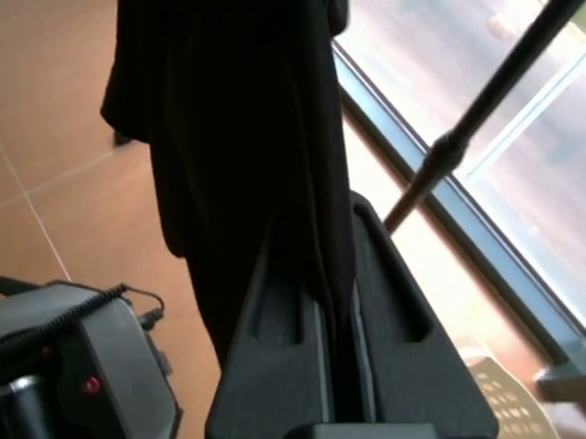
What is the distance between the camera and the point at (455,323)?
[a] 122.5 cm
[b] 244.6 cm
a
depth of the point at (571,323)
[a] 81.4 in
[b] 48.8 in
b
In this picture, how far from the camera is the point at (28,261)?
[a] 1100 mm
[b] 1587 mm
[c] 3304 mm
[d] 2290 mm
a
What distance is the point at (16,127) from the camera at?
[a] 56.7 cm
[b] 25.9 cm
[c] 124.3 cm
c
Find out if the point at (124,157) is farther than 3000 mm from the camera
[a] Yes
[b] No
b
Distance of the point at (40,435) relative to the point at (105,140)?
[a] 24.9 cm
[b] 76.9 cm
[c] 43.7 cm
b
